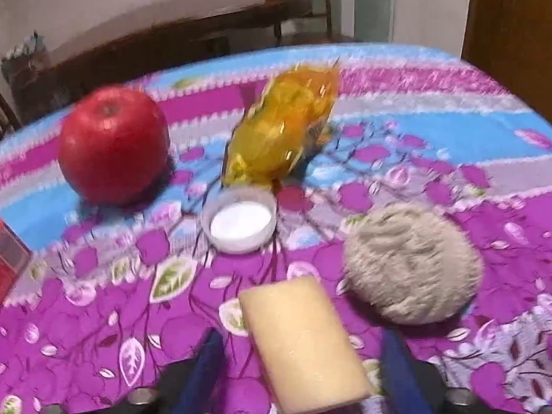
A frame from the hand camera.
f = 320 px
Tallying items from right to left across the image, does the red apple get tallied before the grey crumpled cloth ball?
[A] no
[B] yes
[A] no
In the horizontal range covered by the red apple and the tan sponge block located at 305,347, is the red apple at the left or right end?
[A] left
[B] right
[A] left
Sweeping the gripper from the image's left edge toward its right edge, which object does it meet first, the tan sponge block located at 305,347 or the grey crumpled cloth ball?
[A] the tan sponge block
[B] the grey crumpled cloth ball
[A] the tan sponge block
If the true camera distance of the red apple were mistakenly recorded as the distance of the tan sponge block located at 305,347, would the recorded value for the tan sponge block located at 305,347 be too low or too high?
[A] too low
[B] too high
[B] too high
Under the convention that brightness falls off with distance from the lens in a depth image, which object shows up more brightly, the tan sponge block located at 305,347 or the white lid?
[A] the white lid
[B] the tan sponge block
[B] the tan sponge block
Rejecting the object shown higher in the frame, which of the white lid or the tan sponge block located at 305,347 would be chosen?
[A] the tan sponge block
[B] the white lid
[A] the tan sponge block
